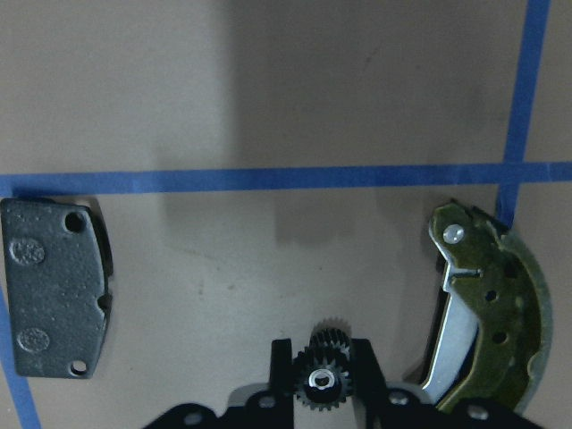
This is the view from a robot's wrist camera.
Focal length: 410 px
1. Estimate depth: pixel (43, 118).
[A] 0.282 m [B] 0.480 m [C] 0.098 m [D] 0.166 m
[D]
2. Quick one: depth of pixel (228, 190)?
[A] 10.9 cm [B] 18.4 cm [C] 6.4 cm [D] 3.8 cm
[B]
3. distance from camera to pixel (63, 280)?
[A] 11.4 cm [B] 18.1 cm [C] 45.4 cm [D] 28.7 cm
[B]
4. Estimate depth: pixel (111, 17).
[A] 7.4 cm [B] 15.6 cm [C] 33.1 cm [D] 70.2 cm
[B]
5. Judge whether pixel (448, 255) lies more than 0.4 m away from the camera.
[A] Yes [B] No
[B]
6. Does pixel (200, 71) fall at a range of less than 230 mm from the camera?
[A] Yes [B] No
[A]
